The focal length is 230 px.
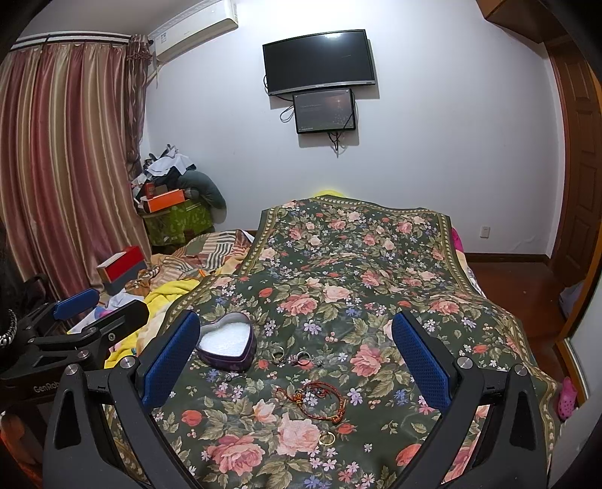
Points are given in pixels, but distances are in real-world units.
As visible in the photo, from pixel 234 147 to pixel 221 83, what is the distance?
575mm

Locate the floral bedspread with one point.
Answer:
(376, 263)

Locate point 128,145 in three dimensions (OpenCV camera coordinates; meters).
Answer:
(-1.501, -0.947, 1.567)

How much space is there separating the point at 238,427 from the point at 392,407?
7.17 inches

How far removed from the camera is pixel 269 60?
1.224 m

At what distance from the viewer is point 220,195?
1.786 m

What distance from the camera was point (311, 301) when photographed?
16.06 inches

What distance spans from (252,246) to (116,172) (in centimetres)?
156.3

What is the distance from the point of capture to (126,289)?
2.634ft

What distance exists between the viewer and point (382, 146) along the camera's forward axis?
1360mm

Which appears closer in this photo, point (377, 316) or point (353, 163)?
point (377, 316)

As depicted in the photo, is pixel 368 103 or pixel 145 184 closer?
pixel 368 103

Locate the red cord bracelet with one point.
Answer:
(314,401)

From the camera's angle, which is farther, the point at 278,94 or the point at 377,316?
the point at 278,94

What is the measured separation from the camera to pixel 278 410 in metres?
0.240

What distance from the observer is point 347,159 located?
4.831 feet

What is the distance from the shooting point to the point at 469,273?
643 mm

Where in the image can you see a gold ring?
[326, 438]

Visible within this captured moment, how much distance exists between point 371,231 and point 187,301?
0.625 metres

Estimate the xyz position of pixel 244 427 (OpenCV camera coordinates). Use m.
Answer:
(-0.059, 0.216, 0.216)
